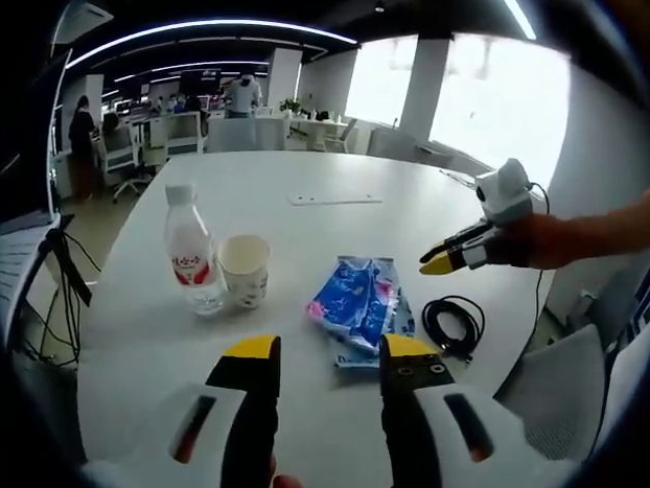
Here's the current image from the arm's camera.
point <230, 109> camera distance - 2.182m
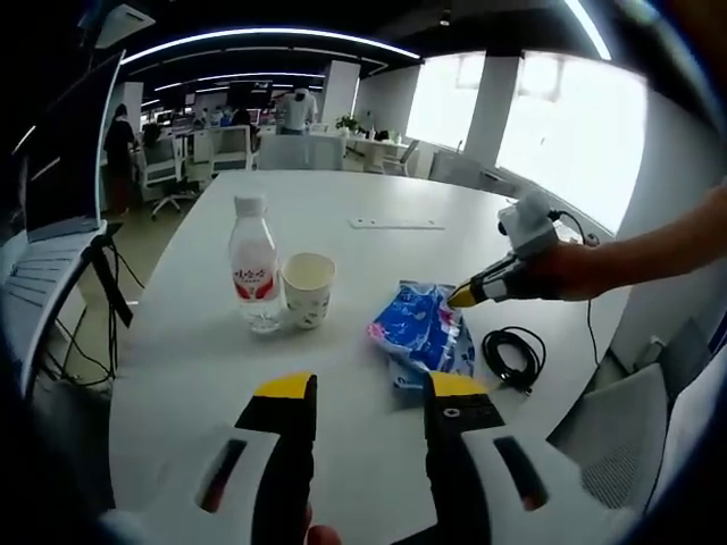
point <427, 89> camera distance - 3.491m
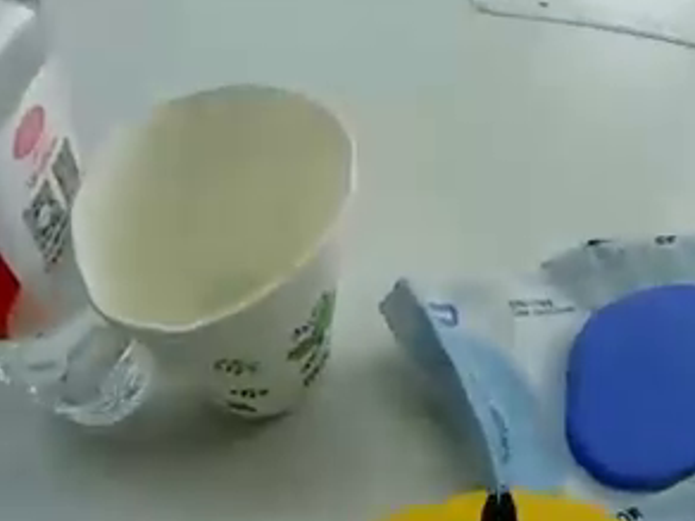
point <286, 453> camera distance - 0.151m
